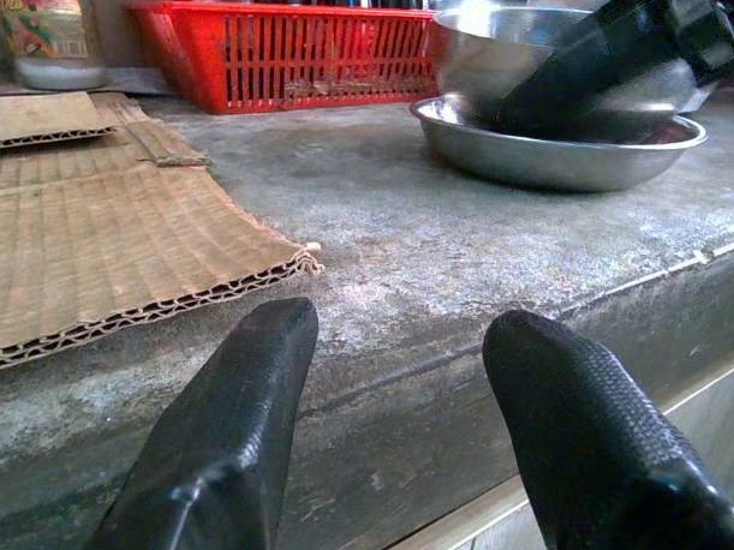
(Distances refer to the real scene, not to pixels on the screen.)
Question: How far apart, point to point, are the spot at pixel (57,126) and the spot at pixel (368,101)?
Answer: 0.274 m

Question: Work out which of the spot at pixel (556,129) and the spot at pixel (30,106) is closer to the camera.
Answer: The spot at pixel (556,129)

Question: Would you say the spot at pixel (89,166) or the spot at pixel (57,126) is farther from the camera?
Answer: The spot at pixel (57,126)

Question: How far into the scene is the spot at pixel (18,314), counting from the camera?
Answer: 0.127 m

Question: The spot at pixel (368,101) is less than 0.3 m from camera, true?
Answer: No

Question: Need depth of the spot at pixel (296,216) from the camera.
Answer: 0.217 m

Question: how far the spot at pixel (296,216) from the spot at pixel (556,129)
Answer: 0.129 m

